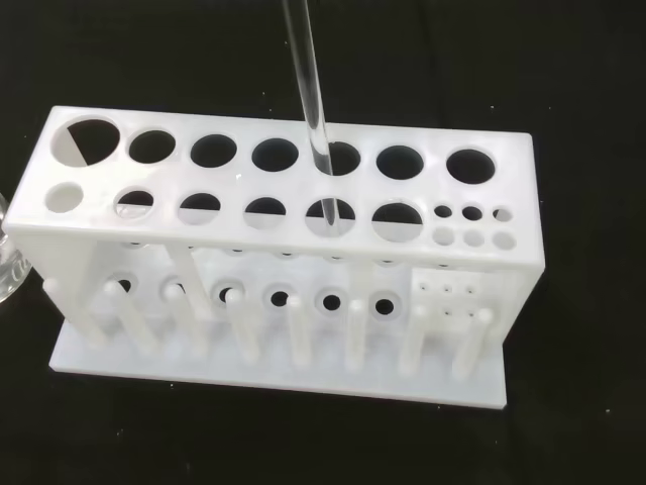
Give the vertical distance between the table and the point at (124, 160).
8.8 cm.
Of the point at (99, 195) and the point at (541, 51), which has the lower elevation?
The point at (541, 51).
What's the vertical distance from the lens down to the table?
30.4 cm.
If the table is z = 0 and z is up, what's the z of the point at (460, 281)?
1.8 cm.
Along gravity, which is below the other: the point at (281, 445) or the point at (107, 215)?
The point at (281, 445).
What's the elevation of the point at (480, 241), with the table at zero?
8.8 cm.
